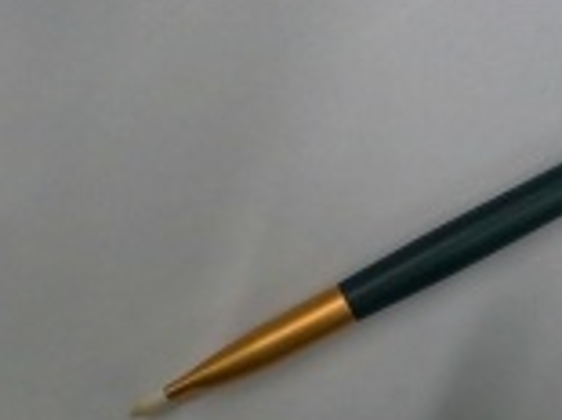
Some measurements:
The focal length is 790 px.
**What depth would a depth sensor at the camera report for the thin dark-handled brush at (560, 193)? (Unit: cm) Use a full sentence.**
From the lens, the thin dark-handled brush at (560, 193) is about 12.8 cm away.

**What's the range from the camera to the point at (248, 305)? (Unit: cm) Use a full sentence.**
The point at (248, 305) appears at a camera distance of 13.8 cm.

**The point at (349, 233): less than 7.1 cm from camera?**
Nope.

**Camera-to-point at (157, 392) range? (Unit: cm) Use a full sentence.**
The distance from the camera to the point at (157, 392) comes out to 14.0 cm.

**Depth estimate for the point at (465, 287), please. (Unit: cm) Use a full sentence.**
In camera coordinates, the point at (465, 287) has a depth of 13.4 cm.

